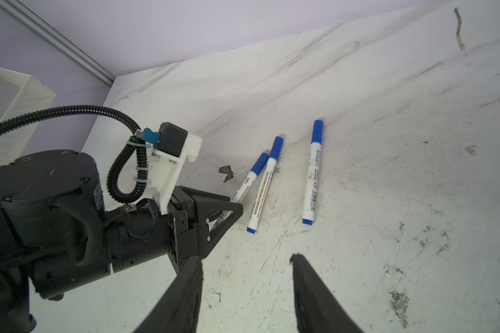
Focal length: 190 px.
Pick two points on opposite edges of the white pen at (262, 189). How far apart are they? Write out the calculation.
Physical size ≈ 13.8 cm
Endpoints: (250, 232), (279, 136)
Size in pixels = √((279 - 250)² + (232 - 136)²) = 100 px
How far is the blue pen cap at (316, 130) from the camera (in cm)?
26.4
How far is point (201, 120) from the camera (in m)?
0.403
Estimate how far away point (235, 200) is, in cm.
29.5
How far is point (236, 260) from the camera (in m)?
0.272
